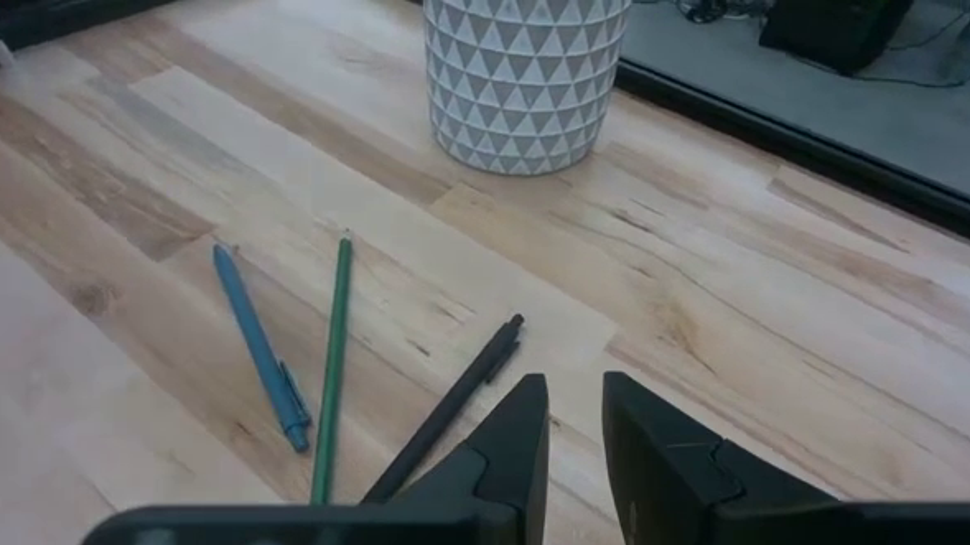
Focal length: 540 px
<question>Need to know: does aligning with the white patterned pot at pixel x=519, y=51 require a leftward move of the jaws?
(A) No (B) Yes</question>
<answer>B</answer>
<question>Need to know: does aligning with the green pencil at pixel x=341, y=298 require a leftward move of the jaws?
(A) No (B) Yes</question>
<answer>B</answer>
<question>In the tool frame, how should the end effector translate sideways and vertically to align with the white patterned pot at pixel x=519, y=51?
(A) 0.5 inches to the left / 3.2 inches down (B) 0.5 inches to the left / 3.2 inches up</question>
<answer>B</answer>
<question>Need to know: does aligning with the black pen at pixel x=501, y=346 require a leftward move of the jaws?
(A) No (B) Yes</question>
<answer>B</answer>
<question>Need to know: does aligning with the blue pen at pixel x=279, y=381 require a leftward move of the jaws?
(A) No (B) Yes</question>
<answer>B</answer>
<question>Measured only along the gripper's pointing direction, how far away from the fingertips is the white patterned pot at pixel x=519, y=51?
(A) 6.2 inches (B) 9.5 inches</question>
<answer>B</answer>
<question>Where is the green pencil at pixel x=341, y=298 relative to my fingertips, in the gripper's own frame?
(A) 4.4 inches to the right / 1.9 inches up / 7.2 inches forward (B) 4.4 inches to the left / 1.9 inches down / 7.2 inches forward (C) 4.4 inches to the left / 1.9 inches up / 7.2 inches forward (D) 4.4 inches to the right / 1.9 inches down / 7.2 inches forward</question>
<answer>B</answer>
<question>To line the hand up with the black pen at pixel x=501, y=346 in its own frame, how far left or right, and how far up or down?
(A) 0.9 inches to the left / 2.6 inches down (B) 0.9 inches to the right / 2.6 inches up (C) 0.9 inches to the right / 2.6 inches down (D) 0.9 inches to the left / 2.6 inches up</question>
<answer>A</answer>
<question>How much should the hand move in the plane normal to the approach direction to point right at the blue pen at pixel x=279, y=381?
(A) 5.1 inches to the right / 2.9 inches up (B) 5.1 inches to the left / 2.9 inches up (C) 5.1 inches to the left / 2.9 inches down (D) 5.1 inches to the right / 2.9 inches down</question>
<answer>C</answer>
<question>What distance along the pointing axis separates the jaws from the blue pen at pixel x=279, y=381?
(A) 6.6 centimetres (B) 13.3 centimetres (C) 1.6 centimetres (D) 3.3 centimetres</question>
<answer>B</answer>
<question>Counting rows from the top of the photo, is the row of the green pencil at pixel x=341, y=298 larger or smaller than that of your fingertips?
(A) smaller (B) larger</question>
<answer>A</answer>
